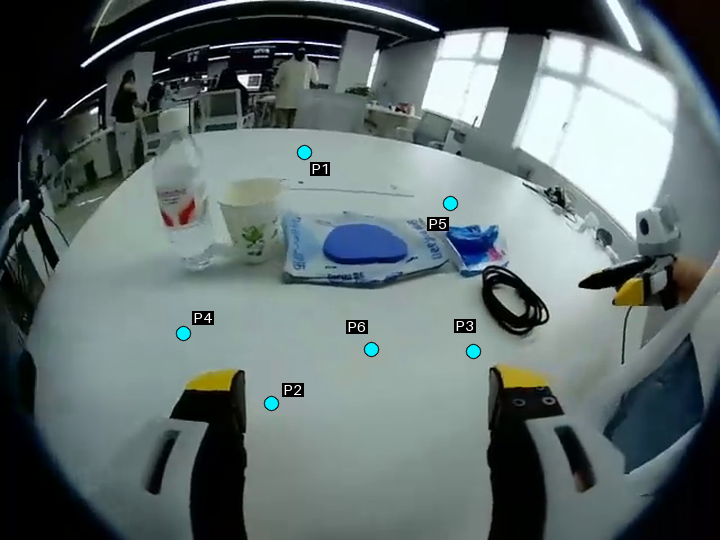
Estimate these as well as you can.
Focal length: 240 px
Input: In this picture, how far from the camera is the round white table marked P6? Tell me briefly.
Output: Looks like 20.9 cm.
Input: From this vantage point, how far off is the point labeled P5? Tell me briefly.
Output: About 51.6 cm.
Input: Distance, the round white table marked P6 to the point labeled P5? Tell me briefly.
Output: Roughly 42.6 cm in a straight line.
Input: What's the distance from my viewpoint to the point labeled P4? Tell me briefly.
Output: I'd estimate 16.8 cm.
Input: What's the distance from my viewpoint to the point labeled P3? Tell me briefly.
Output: Approximately 22.7 cm.
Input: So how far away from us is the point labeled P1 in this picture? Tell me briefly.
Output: Somewhere near 58.5 cm.
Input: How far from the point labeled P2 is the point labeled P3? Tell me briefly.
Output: About 20.3 cm.
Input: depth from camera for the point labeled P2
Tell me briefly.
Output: Maybe 15.2 cm.
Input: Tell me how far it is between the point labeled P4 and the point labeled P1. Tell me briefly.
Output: Somewhere around 56.4 cm.
